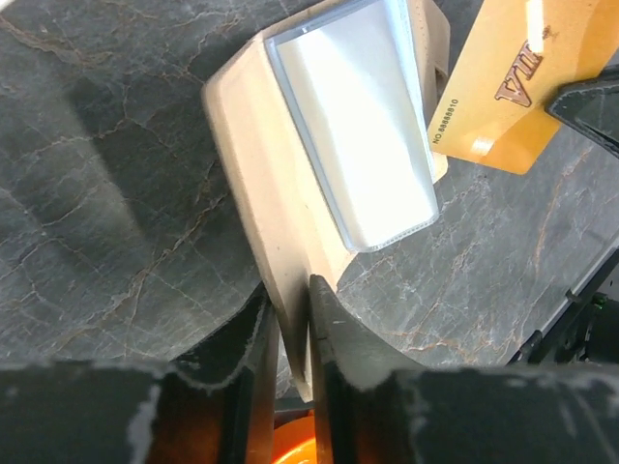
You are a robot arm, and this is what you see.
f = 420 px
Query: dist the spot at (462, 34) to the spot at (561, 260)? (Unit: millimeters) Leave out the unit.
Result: 231
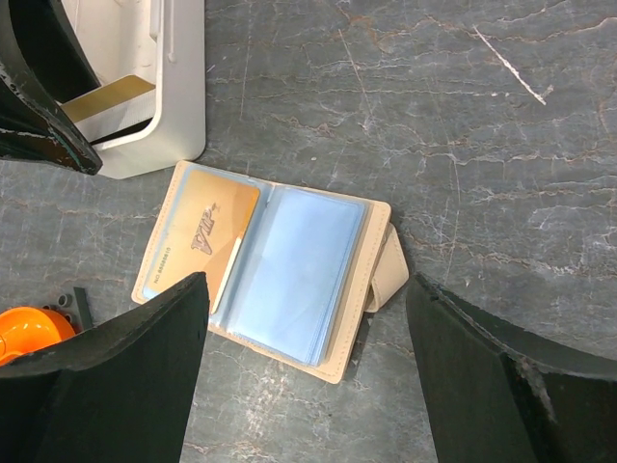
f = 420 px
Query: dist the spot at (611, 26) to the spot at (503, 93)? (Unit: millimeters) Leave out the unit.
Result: 67
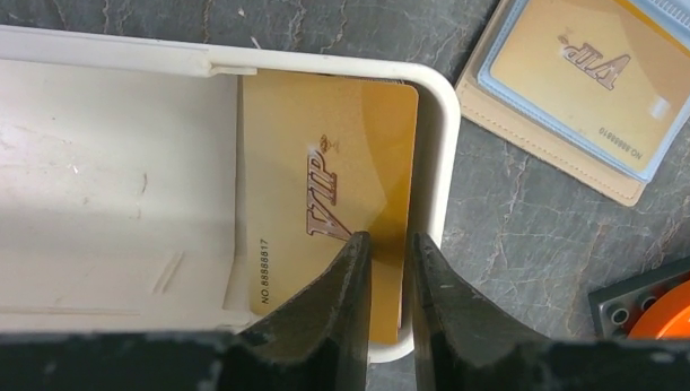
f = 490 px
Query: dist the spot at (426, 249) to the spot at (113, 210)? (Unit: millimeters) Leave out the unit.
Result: 136
